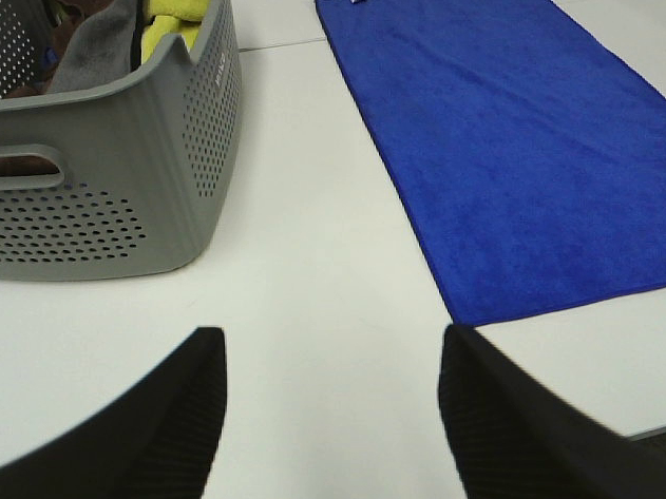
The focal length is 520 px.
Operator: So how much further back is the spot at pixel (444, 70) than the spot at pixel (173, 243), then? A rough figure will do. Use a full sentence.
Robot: With the spot at pixel (173, 243) set to zero depth, the spot at pixel (444, 70) sits at 21 cm.
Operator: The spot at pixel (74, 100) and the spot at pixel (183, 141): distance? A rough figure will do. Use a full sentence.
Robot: The distance of the spot at pixel (74, 100) from the spot at pixel (183, 141) is about 10 cm.
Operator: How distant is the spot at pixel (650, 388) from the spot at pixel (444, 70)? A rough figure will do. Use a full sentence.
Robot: The real-world distance between the spot at pixel (444, 70) and the spot at pixel (650, 388) is approximately 42 cm.
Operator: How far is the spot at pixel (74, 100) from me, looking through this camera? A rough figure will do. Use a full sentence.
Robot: The distance from the camera to the spot at pixel (74, 100) is 29 cm.
